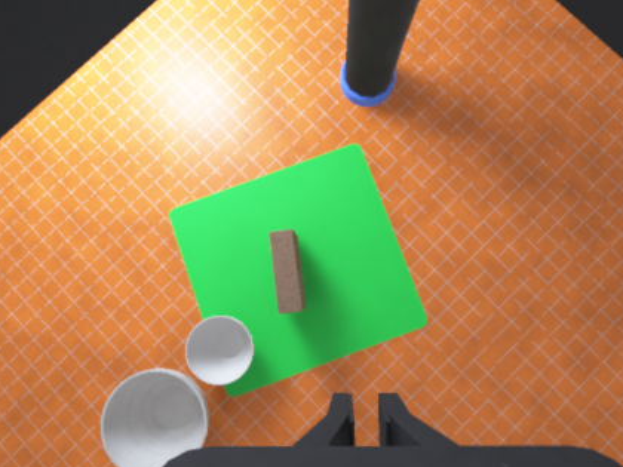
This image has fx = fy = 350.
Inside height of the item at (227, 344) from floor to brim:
5.0 cm
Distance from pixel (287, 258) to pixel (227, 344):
18.2 cm
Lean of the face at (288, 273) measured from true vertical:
89°
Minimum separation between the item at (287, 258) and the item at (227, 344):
5.4 cm
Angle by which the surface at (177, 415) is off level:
0°
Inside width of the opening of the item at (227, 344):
9.4 cm
